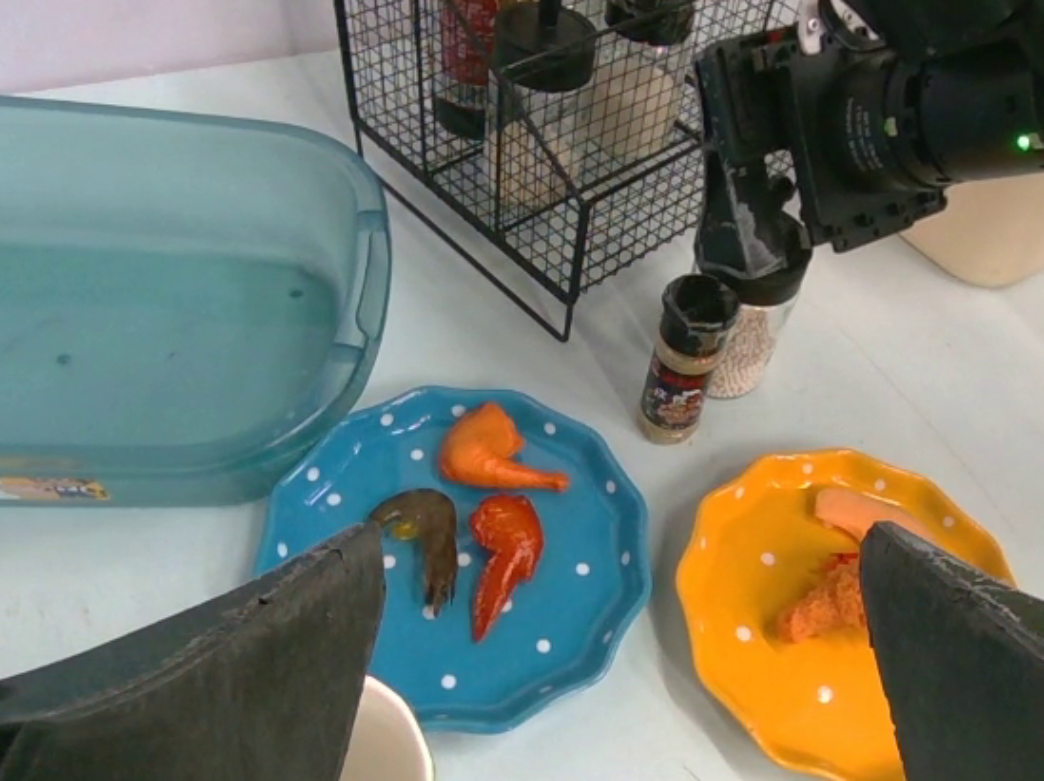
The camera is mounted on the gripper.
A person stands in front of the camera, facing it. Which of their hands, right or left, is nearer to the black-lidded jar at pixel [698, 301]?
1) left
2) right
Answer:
1
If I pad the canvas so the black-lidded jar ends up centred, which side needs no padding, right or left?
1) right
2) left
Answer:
2
